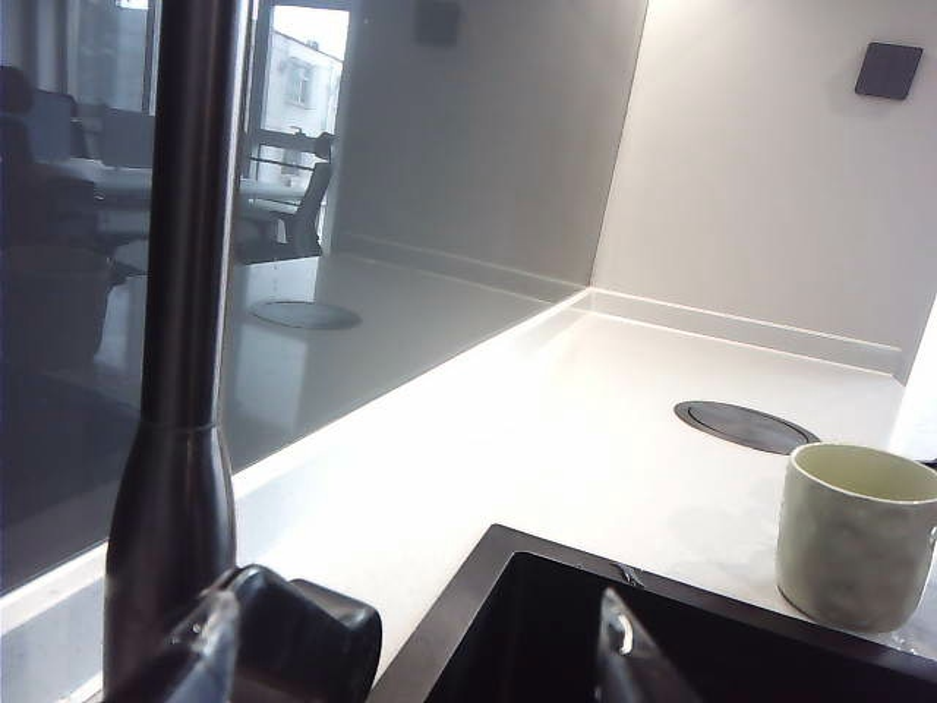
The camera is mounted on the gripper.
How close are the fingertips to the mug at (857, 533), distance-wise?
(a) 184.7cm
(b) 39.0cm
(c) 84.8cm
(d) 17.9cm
b

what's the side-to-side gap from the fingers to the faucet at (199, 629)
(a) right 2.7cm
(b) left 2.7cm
b

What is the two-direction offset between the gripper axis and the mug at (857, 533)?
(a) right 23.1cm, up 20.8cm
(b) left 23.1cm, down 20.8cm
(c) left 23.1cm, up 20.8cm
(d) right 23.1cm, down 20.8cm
d

